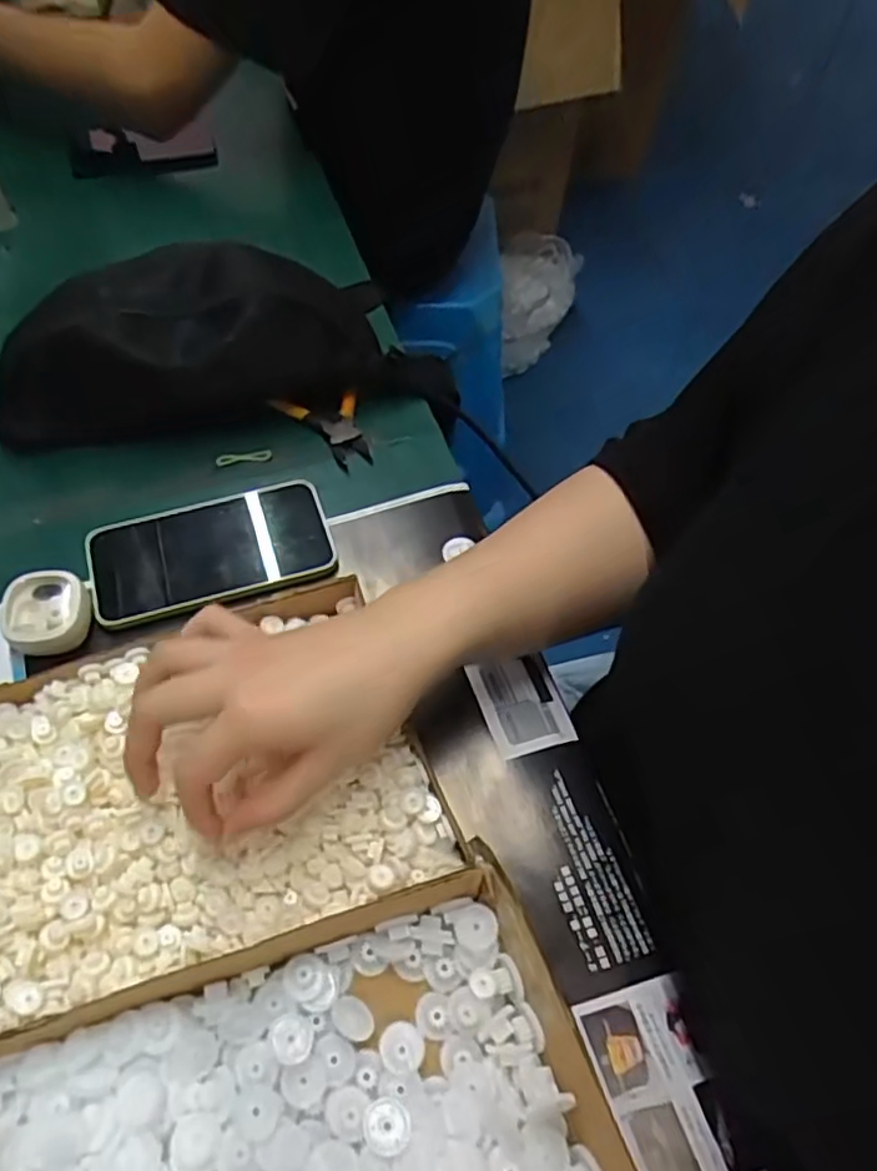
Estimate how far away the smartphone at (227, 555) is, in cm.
49.9
